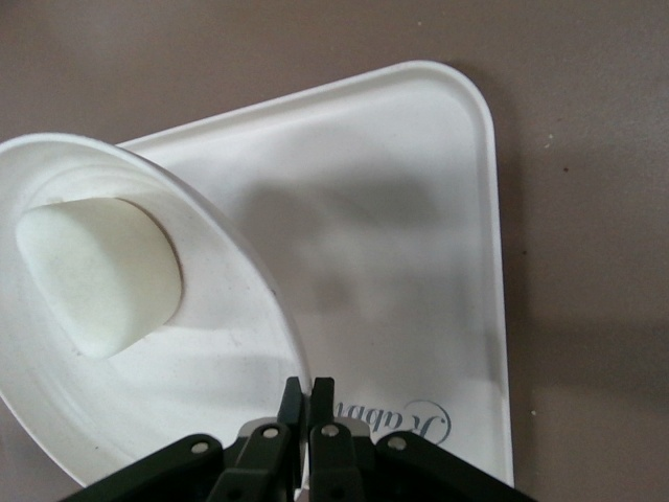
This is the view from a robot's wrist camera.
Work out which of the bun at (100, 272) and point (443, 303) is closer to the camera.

the bun at (100, 272)

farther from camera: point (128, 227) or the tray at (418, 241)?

the tray at (418, 241)

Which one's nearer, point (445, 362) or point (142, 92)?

point (445, 362)

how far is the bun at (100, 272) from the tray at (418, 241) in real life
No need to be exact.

roughly 13 cm

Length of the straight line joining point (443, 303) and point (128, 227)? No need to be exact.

roughly 14 cm

